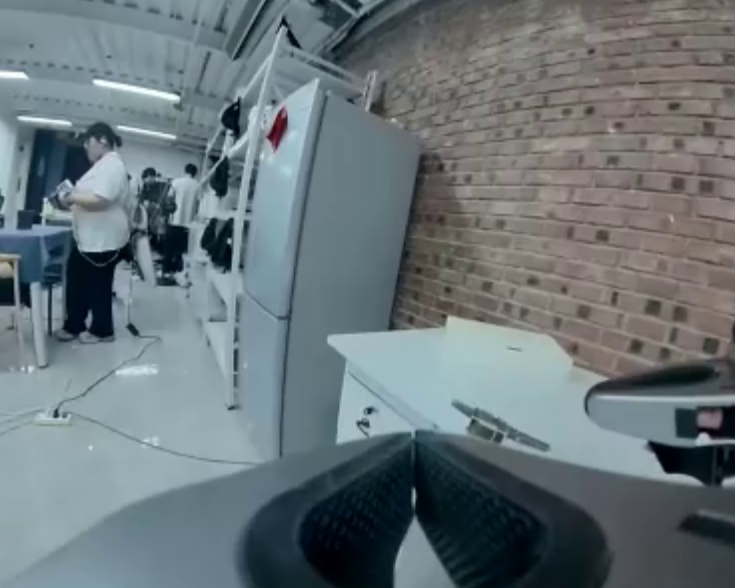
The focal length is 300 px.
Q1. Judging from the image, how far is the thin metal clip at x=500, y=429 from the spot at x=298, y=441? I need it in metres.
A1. About 1.066 m.

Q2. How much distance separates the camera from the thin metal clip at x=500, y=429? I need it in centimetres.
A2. About 40.3 cm.

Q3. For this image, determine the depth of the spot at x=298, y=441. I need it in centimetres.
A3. About 124.0 cm.

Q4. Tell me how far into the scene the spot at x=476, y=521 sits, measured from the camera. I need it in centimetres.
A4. About 7.0 cm.

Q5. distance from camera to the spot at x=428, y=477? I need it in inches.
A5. About 3.7 in.

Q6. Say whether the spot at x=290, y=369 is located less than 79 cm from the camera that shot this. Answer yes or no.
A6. No.

